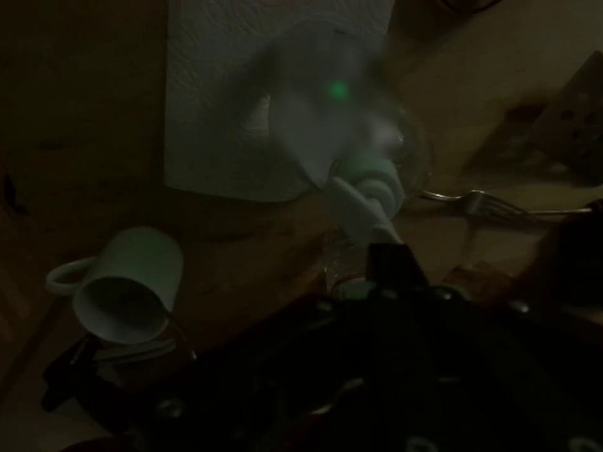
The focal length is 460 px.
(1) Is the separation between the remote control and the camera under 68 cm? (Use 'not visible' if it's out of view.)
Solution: not visible
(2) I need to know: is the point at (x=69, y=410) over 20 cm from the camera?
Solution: yes
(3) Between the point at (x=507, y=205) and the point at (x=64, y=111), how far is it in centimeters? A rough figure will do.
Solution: 43 cm
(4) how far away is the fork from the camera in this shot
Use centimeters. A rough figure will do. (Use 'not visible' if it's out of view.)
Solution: 47 cm
